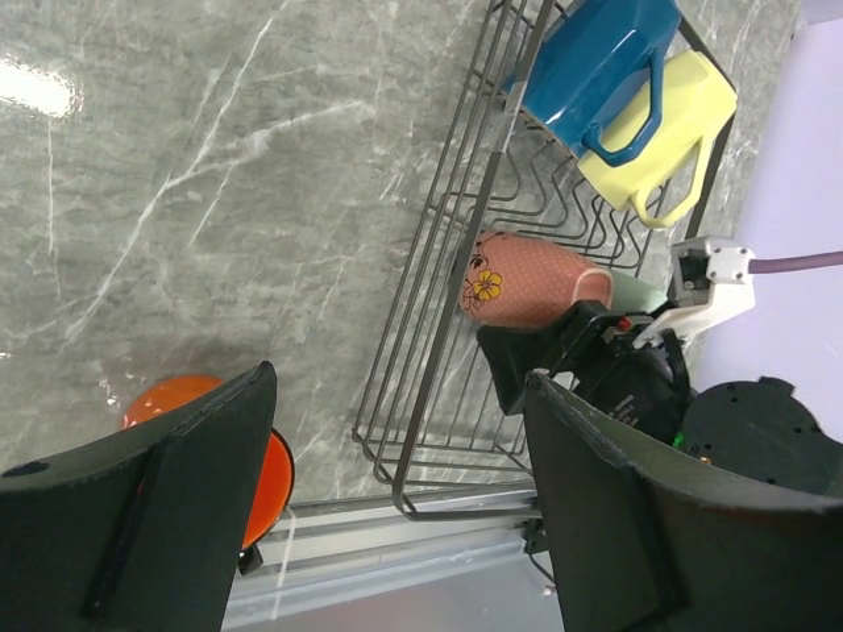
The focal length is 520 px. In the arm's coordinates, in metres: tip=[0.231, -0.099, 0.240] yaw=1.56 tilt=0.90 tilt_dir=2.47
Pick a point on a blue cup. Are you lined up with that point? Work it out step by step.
Blue cup: at (599, 66)
Spot straight below the gripper: (193, 283)
Gap right in the picture: about 0.230 m
Gap up in the picture: about 0.140 m
Picture right, in the arm's axes = (cos(yaw), sin(yaw)) = (cos(1.56), sin(1.56)) = (0.011, 1.000)
Picture up, in the arm's axes = (-sin(yaw), cos(yaw)) = (-1.000, 0.011)
Move = gap right * picture right + gap up * picture up = 0.230 * (0.011, 1.000) + 0.140 * (-1.000, 0.011) = (-0.137, 0.232) m
New position = tip + move = (0.231, -0.099) + (-0.137, 0.232) = (0.094, 0.133) m
Length of the move = sqrt((-0.137)^2 + 0.232^2) = 0.269 m
Lined up (within 0.02 m)? 0.269 >= 0.02, so no
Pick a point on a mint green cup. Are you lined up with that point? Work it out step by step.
Mint green cup: at (642, 292)
Spot straight below the gripper: (193, 283)
Gap right in the picture: about 0.300 m
Gap up in the picture: about -0.016 m
Picture right, in the arm's axes = (cos(yaw), sin(yaw)) = (cos(1.56), sin(1.56)) = (0.011, 1.000)
Picture up, in the arm's axes = (-sin(yaw), cos(yaw)) = (-1.000, 0.011)
Move = gap right * picture right + gap up * picture up = 0.300 * (0.011, 1.000) + (-0.016) * (-1.000, 0.011) = (0.019, 0.300) m
New position = tip + move = (0.231, -0.099) + (0.019, 0.300) = (0.250, 0.201) m
Length of the move = sqrt(0.019^2 + 0.300^2) = 0.301 m
Lined up (within 0.02 m)? 0.301 >= 0.02, so no
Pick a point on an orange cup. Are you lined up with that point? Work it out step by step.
Orange cup: at (171, 393)
Spot straight below the gripper: (193, 283)
Gap right in the picture: about -0.023 m
Gap up in the picture: about -0.061 m
Picture right, in the arm's axes = (cos(yaw), sin(yaw)) = (cos(1.56), sin(1.56)) = (0.011, 1.000)
Picture up, in the arm's axes = (-sin(yaw), cos(yaw)) = (-1.000, 0.011)
Move = gap right * picture right + gap up * picture up = -0.023 * (0.011, 1.000) + (-0.061) * (-1.000, 0.011) = (0.061, -0.024) m
New position = tip + move = (0.231, -0.099) + (0.061, -0.024) = (0.292, -0.123) m
Length of the move = sqrt(0.061^2 + (-0.024)^2) = 0.066 m
Lined up (within 0.02 m)? 0.066 >= 0.02, so no
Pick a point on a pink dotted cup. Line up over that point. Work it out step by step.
Pink dotted cup: at (527, 281)
Spot straight below the gripper: (193, 283)
Gap right in the picture: about 0.205 m
Gap up in the picture: about -0.003 m
Picture right, in the arm's axes = (cos(yaw), sin(yaw)) = (cos(1.56), sin(1.56)) = (0.011, 1.000)
Picture up, in the arm's axes = (-sin(yaw), cos(yaw)) = (-1.000, 0.011)
Move = gap right * picture right + gap up * picture up = 0.205 * (0.011, 1.000) + (-0.003) * (-1.000, 0.011) = (0.005, 0.205) m
New position = tip + move = (0.231, -0.099) + (0.005, 0.205) = (0.236, 0.106) m
Length of the move = sqrt(0.005^2 + 0.205^2) = 0.205 m
Already lined up (within 0.02 m)? 0.205 >= 0.02, so no
